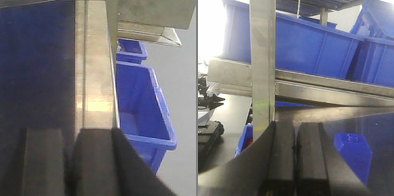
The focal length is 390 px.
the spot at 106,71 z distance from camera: 40.5 centimeters
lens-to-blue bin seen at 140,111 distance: 126.4 centimeters
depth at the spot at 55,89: 37.0 centimeters
